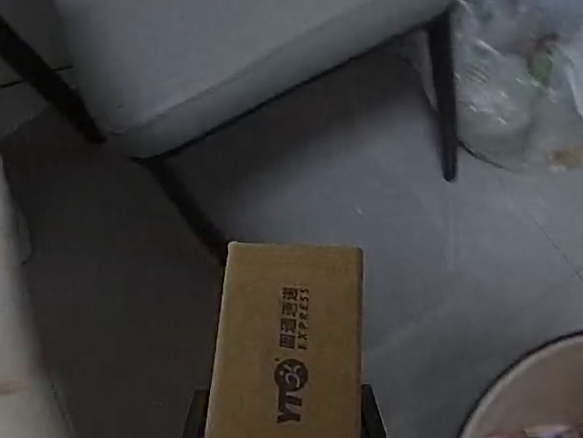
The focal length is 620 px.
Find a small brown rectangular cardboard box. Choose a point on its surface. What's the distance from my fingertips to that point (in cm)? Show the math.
Where the fingertips would meet: pixel (276, 413), depth ≈ 13.1 cm
Small brown rectangular cardboard box: pixel (286, 380), depth ≈ 10.3 cm
Ahead = object depth - fingertip depth = 10.3 - 13.1 = -2.8 cm
Right of the fingertips ≈ 0.2 cm
Down from the fingertips ≈ -1.3 cm
Distance = sqrt(ahead^2 + right^2 + down^2) = sqrt((-2.8)^2 + 0.2^2 + (-1.3)^2) = 3.1 cm
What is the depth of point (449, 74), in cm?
75.0
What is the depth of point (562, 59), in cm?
75.7
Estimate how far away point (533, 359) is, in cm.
41.5
